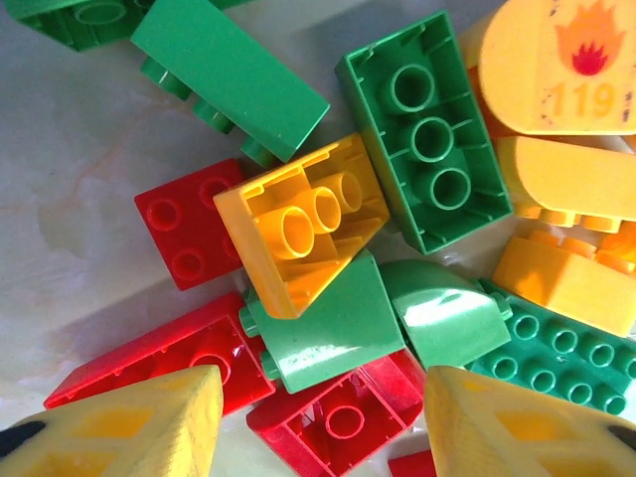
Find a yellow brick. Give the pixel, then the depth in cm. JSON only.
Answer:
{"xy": [303, 224], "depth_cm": 10.0}

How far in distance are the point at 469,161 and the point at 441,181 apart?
0.010 metres

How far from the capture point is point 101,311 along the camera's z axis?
13.8 cm

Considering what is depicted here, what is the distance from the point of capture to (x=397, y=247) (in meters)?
0.144

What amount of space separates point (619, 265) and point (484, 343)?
0.172ft

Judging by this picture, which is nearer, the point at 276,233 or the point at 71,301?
the point at 276,233

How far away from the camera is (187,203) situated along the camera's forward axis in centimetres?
11.3

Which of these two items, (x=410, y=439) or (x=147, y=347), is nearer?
(x=147, y=347)

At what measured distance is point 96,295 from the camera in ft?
0.447

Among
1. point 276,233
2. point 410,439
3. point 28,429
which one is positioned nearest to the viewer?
point 28,429

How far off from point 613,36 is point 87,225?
16.8 cm

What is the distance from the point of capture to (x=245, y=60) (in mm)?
97

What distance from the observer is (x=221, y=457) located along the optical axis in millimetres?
155

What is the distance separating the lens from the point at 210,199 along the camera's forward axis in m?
0.112

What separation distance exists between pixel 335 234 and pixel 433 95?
0.169 ft

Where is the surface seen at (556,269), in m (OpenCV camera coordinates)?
(0.075, 0.010, 0.121)

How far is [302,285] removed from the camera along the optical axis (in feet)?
0.312

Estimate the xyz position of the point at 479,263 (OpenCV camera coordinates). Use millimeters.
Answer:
(62, 10, 149)
